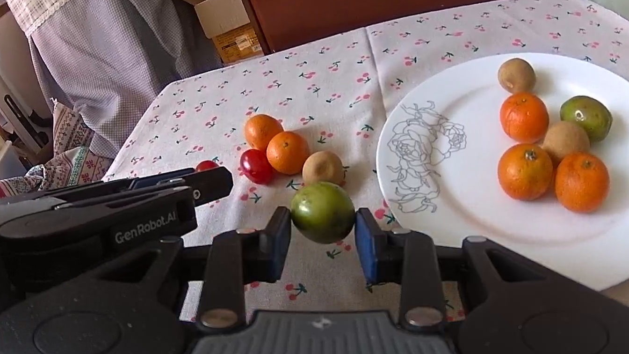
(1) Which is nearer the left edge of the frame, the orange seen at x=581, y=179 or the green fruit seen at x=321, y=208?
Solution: the green fruit
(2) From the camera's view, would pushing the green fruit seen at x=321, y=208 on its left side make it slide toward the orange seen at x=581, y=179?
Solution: yes
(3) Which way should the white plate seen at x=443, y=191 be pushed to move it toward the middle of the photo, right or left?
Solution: left
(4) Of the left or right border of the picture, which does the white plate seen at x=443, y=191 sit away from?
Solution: left
